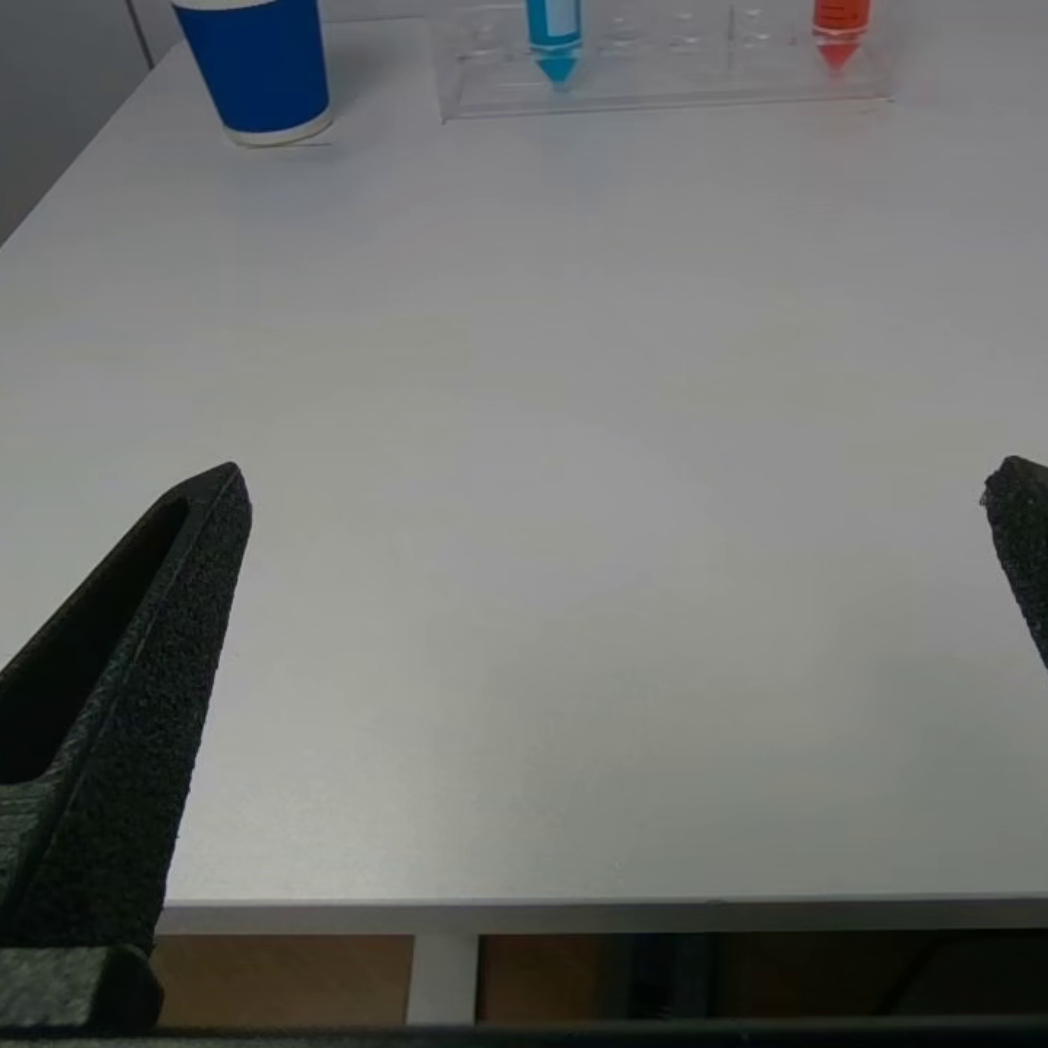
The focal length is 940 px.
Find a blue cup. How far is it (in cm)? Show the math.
Location: (251, 82)
Opposite edges: (203, 75), (324, 62)
Size in pixels = sqrt((324 - 203)**2 + (75 - 62)**2) = 122 px
Actual size ~ 6.2 cm
Depth = focal length * actual size / size in pixels = 940 * 6.2 / 122 = 47.8 cm
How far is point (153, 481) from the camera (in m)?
0.328
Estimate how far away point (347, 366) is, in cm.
36.7
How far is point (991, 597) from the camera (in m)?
0.268
